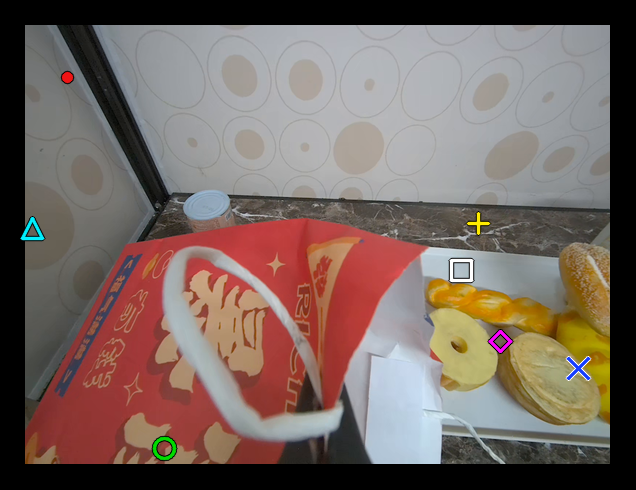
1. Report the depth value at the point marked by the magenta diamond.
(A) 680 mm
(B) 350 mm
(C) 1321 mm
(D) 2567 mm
(B) 350 mm
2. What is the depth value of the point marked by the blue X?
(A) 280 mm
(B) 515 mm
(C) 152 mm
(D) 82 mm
(A) 280 mm
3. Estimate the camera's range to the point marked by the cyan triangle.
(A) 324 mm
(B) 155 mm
(A) 324 mm
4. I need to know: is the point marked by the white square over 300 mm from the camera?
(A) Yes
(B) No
(A) Yes
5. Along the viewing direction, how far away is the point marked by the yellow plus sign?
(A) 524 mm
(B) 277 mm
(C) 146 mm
(A) 524 mm
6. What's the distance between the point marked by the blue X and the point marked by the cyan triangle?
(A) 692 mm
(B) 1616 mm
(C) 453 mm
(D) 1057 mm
(A) 692 mm
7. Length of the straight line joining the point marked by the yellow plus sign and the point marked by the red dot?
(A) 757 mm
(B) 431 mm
(A) 757 mm
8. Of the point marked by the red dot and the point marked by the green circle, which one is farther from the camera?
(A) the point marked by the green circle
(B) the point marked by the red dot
(B) the point marked by the red dot
